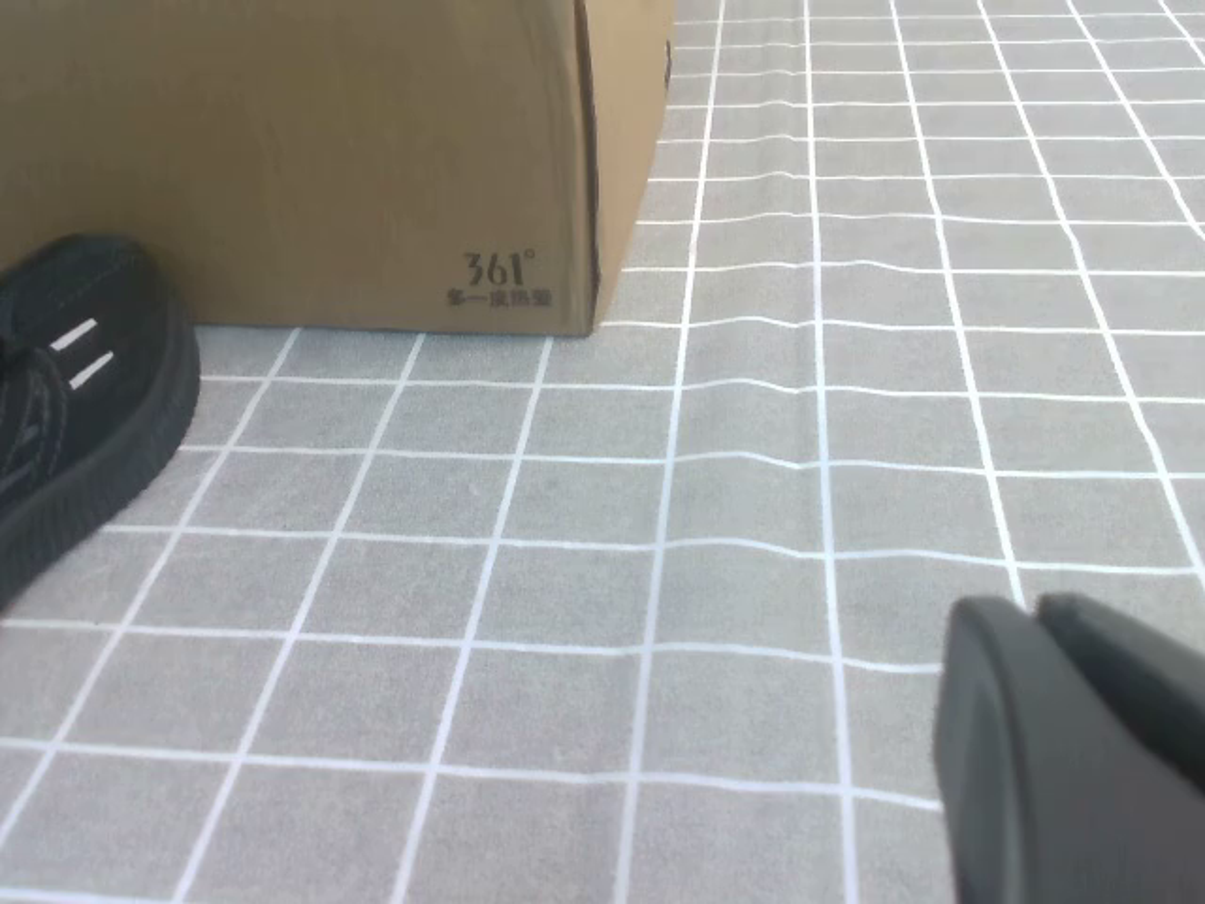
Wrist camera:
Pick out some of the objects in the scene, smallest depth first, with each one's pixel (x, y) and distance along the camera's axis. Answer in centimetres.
black shoe: [100, 368], 35.2 cm
brown cardboard box: [413, 164], 36.6 cm

